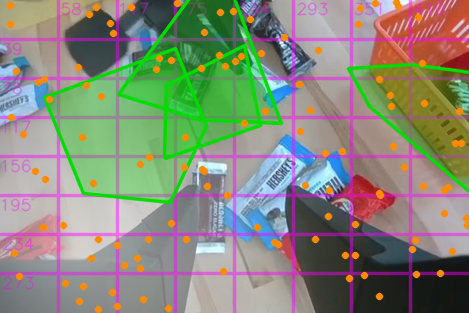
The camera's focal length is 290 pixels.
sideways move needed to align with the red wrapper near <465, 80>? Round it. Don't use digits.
right: twenty centimetres
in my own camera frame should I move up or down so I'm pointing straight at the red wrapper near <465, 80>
up
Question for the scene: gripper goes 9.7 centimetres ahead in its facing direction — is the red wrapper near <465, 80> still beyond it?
yes
